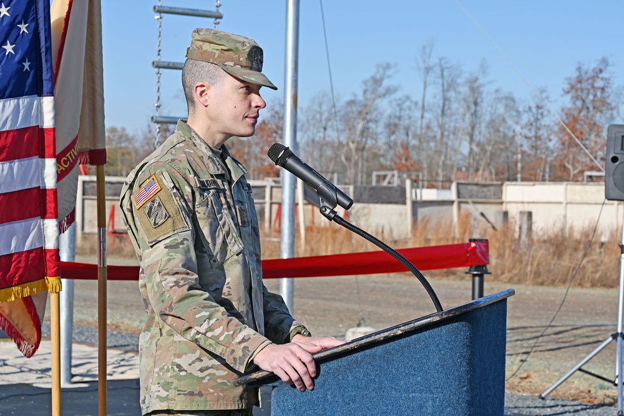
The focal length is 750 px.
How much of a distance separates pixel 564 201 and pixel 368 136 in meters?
30.2

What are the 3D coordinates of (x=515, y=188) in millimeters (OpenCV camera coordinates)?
(8131, -774, 30062)

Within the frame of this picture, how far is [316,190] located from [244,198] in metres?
0.38

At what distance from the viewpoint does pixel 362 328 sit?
744cm

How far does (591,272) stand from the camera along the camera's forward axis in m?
18.5

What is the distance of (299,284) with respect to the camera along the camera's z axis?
19375mm

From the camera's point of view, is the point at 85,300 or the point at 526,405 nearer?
the point at 526,405

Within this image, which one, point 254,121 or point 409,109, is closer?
point 254,121

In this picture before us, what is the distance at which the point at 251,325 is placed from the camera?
88.6 inches

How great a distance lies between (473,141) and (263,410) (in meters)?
53.7

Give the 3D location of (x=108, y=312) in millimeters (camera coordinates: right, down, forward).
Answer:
(-3379, 1734, 12492)

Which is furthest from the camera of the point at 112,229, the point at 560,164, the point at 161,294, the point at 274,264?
the point at 560,164

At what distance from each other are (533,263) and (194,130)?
17677mm

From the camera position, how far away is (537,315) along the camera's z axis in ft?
43.9

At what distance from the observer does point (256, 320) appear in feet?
7.47

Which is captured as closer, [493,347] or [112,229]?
[493,347]

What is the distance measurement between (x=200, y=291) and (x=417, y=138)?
58.4 m

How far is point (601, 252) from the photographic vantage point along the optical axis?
64.3 ft

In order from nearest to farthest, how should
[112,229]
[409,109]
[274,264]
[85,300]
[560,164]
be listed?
[274,264] → [85,300] → [112,229] → [560,164] → [409,109]

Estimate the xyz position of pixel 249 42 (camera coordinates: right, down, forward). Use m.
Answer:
(-0.19, -0.51, 2.32)

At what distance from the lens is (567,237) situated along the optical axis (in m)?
20.5

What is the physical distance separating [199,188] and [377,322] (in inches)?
408

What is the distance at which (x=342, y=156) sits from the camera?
53594 millimetres
